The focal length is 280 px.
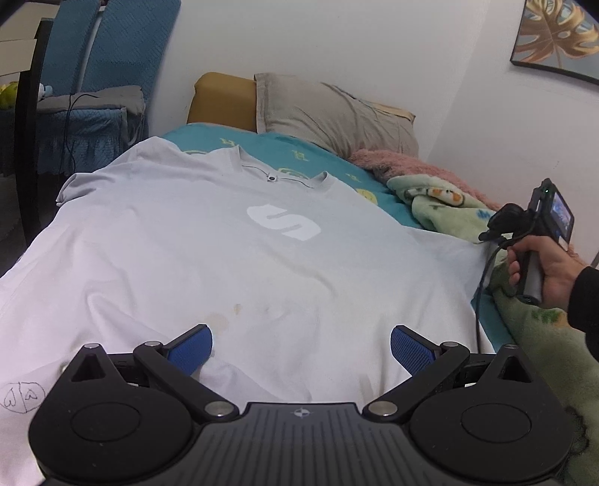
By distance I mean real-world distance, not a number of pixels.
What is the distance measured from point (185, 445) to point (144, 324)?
0.15 meters

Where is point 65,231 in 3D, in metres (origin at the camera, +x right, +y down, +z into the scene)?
(-0.244, -0.031, 0.209)

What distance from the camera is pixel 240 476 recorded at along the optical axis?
39 mm

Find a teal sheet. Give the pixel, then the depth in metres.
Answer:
(314, 148), 0.818 metres

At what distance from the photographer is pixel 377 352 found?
20.8cm

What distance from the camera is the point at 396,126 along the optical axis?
0.98 meters

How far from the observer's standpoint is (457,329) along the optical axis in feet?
0.97

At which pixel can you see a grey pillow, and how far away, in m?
(337, 116), 0.877 m

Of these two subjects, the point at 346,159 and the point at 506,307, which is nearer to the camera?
the point at 506,307

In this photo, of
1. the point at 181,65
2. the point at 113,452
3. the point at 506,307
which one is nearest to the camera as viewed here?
the point at 113,452

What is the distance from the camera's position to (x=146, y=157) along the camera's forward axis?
1.189ft

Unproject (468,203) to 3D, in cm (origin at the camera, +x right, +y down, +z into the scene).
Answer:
(43.8, -15.3, 63.0)

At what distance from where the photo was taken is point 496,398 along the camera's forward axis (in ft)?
0.18

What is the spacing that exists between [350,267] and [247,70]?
3.321 ft

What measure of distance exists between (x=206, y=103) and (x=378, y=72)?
73.1 cm

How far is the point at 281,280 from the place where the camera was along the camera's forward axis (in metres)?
0.26

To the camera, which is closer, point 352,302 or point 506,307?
point 352,302

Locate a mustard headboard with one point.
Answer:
(222, 100)

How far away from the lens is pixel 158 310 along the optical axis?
18.3 cm

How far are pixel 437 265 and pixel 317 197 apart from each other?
23.4 centimetres
